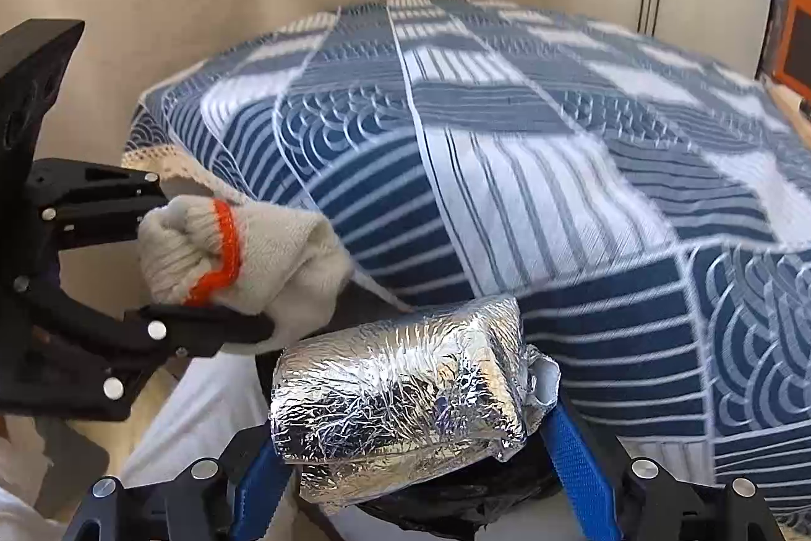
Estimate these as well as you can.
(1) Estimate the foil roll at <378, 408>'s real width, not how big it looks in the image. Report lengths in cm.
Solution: 5 cm
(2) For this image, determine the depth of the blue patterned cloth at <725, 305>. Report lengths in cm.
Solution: 9 cm
